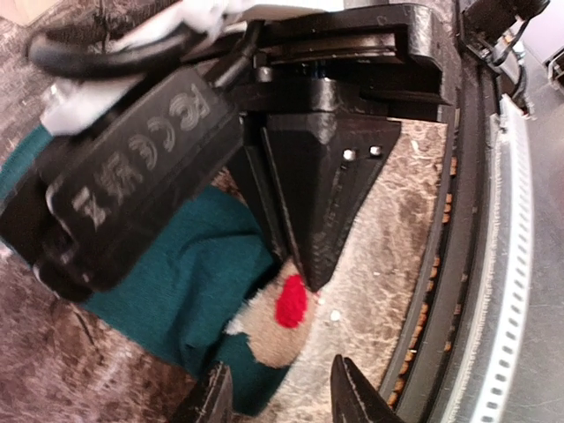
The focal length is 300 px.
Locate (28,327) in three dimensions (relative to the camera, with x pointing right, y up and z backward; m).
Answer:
(-0.116, -0.054, -0.103)

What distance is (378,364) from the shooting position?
0.142 m

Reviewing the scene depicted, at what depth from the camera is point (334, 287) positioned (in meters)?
0.149

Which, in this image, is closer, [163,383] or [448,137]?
[163,383]

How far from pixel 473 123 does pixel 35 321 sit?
353 millimetres

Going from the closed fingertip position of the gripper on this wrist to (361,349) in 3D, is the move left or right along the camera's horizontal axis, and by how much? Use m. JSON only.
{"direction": "right", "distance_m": 0.043}

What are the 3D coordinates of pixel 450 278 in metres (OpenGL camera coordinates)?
(0.115, -0.042, -0.172)

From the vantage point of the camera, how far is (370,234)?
0.541ft

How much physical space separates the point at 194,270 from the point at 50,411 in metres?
0.103

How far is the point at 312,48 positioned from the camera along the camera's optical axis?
0.073 meters

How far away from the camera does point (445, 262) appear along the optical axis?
6.87 inches

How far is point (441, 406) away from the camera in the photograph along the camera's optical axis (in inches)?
5.55

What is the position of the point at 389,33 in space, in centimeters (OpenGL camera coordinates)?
(2.6, 4.1, -5.7)

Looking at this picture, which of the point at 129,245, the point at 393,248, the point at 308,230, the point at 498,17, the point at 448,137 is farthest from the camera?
the point at 498,17

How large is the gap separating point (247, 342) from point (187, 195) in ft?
0.258

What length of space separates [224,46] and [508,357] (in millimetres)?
259

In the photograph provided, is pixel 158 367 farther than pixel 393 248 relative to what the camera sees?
No

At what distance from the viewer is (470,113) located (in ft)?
0.784

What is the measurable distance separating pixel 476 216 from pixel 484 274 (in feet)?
0.148

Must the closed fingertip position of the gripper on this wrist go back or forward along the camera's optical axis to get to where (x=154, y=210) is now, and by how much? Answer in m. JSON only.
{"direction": "back", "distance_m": 0.042}

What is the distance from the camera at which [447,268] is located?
0.174 meters

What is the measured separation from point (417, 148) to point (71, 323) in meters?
0.235

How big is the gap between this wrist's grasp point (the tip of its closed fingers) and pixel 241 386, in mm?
26

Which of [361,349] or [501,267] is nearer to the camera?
[361,349]

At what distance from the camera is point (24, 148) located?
107 mm

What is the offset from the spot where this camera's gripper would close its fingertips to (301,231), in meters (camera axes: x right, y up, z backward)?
(0.007, 0.046, -0.012)

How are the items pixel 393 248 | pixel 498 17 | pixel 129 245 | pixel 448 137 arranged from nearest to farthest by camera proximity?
pixel 129 245 < pixel 393 248 < pixel 448 137 < pixel 498 17
